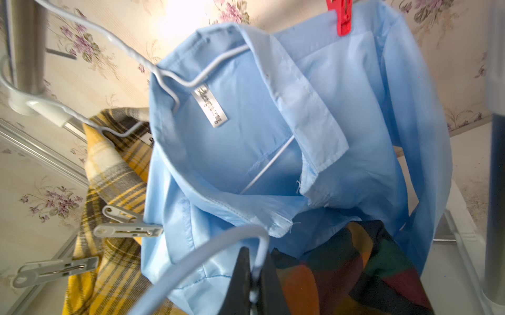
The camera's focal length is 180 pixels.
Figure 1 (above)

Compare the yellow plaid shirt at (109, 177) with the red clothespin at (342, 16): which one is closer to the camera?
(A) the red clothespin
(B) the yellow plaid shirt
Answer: A
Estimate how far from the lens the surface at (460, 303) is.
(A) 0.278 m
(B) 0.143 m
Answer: A
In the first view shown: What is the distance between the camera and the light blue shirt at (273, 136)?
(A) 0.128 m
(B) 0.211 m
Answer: B
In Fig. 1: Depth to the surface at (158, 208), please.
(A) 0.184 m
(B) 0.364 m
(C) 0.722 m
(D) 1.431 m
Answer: A
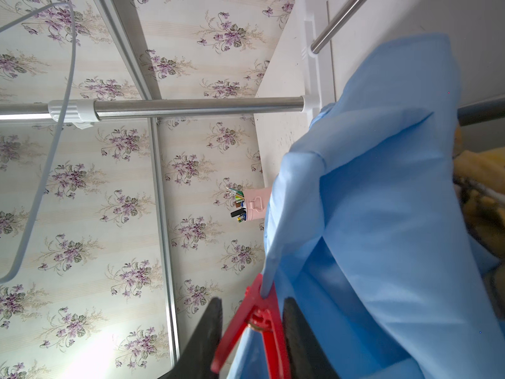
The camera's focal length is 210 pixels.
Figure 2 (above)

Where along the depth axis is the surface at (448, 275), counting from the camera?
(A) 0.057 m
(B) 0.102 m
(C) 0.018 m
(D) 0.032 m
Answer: B
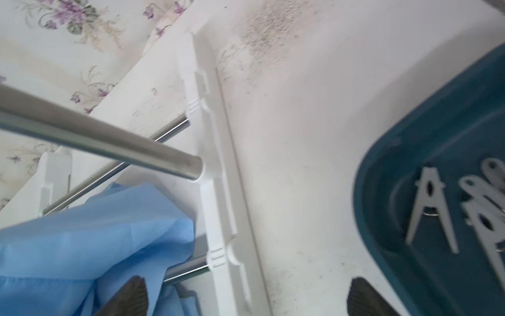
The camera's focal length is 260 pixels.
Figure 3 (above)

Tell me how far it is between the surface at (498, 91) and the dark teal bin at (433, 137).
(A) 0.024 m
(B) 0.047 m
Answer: B
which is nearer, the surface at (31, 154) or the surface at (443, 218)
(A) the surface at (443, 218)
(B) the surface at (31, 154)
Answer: A
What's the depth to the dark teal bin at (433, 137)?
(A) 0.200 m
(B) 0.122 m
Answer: A
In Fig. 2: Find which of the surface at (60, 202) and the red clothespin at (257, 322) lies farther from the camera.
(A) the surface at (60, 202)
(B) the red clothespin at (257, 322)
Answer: A
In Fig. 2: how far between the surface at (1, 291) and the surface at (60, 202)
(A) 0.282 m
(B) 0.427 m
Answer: A
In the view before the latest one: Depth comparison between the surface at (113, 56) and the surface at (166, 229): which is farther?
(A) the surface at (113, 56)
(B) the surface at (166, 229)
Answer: B
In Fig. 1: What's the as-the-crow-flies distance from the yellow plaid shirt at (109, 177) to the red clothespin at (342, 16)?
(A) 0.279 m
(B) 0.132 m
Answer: A
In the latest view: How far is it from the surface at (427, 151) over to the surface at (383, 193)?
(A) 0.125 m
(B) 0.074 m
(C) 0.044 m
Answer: C
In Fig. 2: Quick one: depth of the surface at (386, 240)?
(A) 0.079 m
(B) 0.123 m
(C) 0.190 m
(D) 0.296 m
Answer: B
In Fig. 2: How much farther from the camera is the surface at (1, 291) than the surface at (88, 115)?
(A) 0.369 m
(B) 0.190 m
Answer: A
